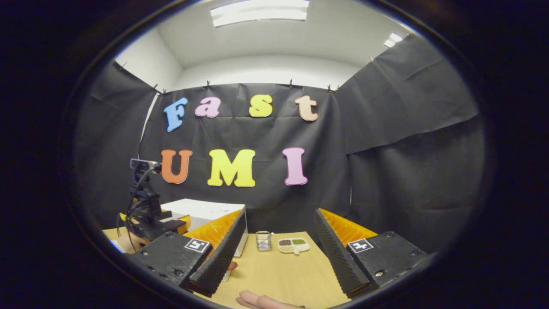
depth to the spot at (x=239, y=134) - 1048 mm
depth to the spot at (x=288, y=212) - 931 mm
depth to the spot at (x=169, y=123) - 939 mm
